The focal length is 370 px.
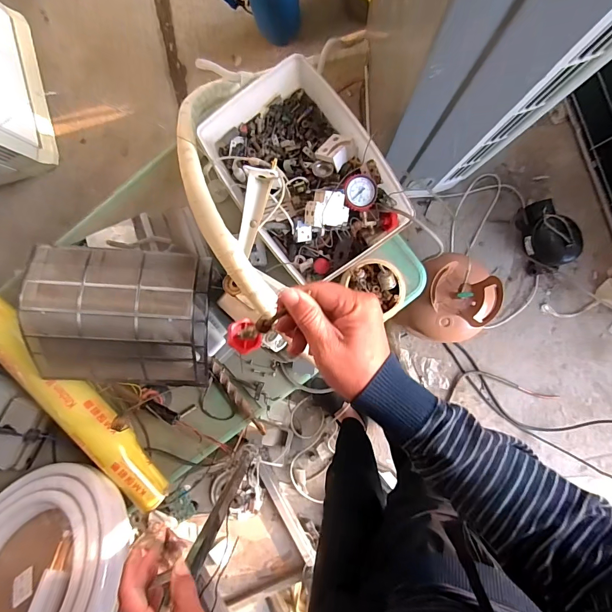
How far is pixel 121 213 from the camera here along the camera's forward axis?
0.80 meters

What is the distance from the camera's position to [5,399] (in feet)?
2.57

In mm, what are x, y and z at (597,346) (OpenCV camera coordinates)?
(991, 138, 1249)

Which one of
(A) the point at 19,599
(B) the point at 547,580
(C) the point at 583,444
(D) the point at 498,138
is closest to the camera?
(B) the point at 547,580

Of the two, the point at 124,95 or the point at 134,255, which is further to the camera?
the point at 124,95

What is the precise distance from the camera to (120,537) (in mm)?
688

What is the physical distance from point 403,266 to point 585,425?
0.98 metres

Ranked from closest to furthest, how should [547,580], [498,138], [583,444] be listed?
[547,580]
[498,138]
[583,444]

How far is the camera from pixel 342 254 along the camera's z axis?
2.381ft

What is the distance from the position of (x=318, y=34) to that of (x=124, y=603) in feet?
4.98

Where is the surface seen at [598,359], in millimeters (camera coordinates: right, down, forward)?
(996, 183, 1250)

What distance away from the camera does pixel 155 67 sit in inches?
52.07

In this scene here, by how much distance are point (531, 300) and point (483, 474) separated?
115.4cm

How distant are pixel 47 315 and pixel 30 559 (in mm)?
547

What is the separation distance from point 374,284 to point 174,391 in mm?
499

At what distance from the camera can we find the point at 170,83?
1.33 m

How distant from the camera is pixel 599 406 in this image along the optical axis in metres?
1.27

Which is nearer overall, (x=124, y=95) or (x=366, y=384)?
(x=366, y=384)

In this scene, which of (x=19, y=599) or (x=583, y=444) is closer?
(x=19, y=599)

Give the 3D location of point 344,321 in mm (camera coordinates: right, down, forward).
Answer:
(35, 14, 328)

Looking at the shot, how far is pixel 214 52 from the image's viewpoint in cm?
130.9

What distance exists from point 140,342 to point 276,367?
27.7cm

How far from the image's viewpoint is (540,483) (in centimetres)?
29.4
